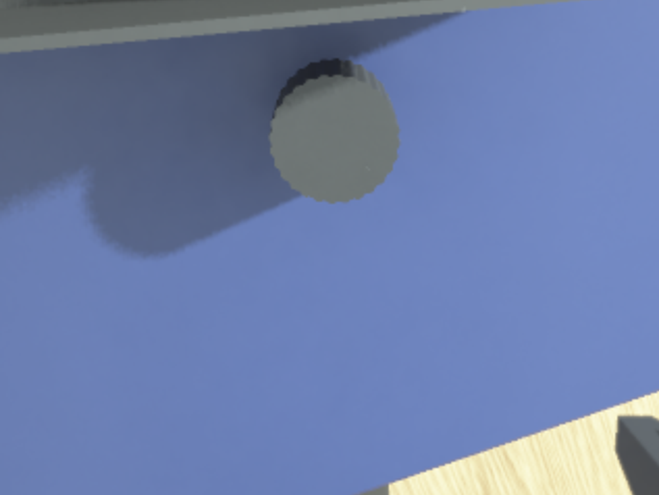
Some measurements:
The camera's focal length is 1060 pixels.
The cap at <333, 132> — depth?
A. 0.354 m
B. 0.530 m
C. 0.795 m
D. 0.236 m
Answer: D
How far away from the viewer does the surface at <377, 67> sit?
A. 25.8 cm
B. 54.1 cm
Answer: A
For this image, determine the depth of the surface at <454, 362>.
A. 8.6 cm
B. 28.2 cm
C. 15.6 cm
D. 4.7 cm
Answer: B
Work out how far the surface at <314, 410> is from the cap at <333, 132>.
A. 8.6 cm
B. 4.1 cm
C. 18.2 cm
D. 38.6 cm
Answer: A
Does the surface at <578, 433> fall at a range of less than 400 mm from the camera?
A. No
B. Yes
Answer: A
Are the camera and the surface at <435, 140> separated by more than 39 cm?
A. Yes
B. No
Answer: B
